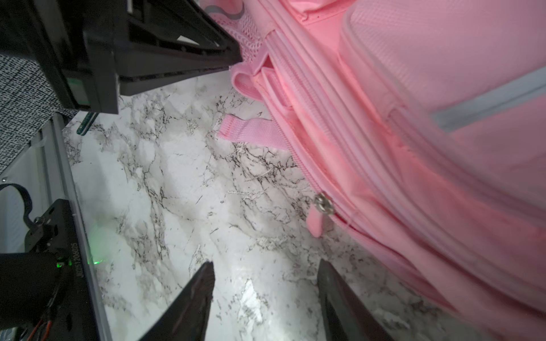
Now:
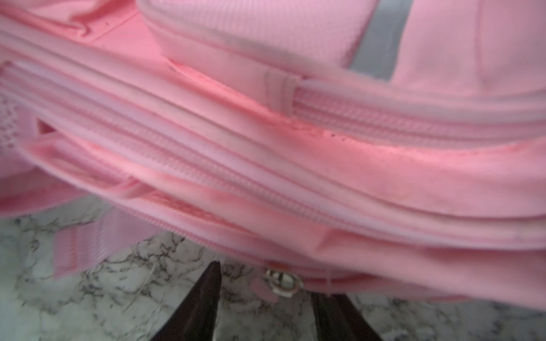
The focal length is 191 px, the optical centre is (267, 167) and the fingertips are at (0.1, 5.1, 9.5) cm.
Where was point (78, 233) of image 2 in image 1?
[234, 121]
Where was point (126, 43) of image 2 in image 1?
[323, 33]
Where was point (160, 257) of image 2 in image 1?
[275, 168]
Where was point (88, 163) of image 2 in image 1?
[277, 89]
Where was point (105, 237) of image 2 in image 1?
[246, 131]
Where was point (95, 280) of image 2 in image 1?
[239, 156]
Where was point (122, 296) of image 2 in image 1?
[248, 174]
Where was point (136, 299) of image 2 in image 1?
[253, 180]
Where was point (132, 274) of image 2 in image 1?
[257, 166]
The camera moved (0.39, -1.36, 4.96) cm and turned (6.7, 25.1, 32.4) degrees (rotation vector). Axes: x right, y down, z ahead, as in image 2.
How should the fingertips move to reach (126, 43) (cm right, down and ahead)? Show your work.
Same point in image 1: (323, 33)
Lens distortion: small, but non-square pixels can throw off triangulation
Depth by eye ≈ 8.5 cm
Right of the camera ≈ -6.3 cm
Down from the camera ≈ -5.1 cm
From the fingertips = (right, down, depth) - fingertips = (-6.3, -5.1, 8.5) - (0.1, 5.1, 9.5) = (-6.4, -10.2, -1.0) cm
If I closed now, would that point be between the fingertips? no
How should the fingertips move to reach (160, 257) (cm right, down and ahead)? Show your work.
Same point in image 1: (275, 168)
Lens distortion: small, but non-square pixels can throw off triangulation
Depth by eye ≈ 11.3 cm
Right of the camera ≈ -6.3 cm
Down from the camera ≈ 5.0 cm
From the fingertips = (right, down, depth) - fingertips = (-6.3, 5.0, 11.3) - (0.1, 5.1, 9.5) = (-6.4, -0.1, 1.8) cm
If I closed now, would that point be between the fingertips? no
